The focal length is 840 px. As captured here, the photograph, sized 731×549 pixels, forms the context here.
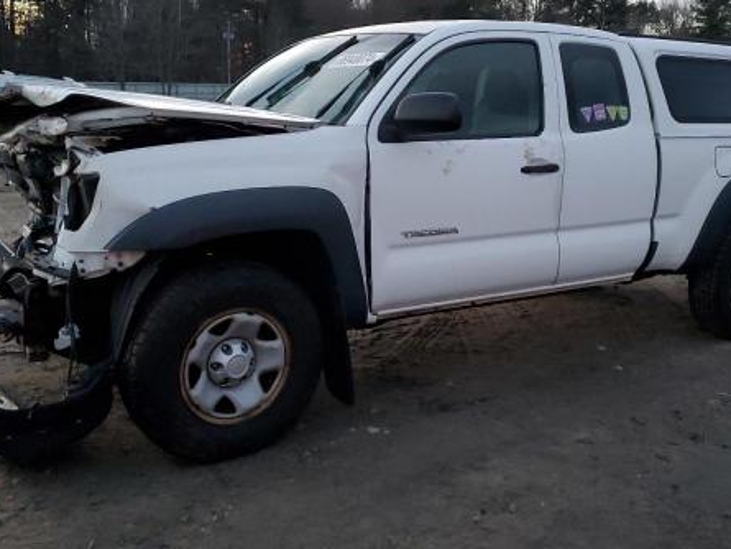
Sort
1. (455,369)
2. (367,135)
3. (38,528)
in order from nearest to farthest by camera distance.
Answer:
(38,528) < (367,135) < (455,369)

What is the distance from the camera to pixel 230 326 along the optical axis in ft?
12.2

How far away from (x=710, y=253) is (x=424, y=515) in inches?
121

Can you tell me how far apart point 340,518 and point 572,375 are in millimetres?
2235

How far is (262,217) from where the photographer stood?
361 centimetres

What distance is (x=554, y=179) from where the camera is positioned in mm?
4529

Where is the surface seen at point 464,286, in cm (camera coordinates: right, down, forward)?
(51, 6, 432)

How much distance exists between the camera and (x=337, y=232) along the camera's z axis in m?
3.84

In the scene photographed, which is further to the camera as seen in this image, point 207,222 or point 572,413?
point 572,413

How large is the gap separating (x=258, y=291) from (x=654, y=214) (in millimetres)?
2659

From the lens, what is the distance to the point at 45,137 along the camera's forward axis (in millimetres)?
3794

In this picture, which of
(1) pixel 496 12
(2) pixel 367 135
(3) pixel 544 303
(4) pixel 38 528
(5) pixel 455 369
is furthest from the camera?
(1) pixel 496 12

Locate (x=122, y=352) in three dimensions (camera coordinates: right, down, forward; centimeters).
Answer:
(-101, 32, 357)

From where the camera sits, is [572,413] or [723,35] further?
[723,35]

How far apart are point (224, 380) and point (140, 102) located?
125 cm

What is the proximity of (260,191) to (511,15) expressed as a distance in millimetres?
69293

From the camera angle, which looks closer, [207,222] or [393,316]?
[207,222]

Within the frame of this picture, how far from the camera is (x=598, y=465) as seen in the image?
392cm

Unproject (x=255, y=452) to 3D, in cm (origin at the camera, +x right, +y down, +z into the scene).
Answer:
(-50, 82, 391)

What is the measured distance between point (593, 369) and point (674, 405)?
0.67 m

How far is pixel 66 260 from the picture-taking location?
11.8 ft

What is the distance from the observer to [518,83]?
14.9ft

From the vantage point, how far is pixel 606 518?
11.3 feet
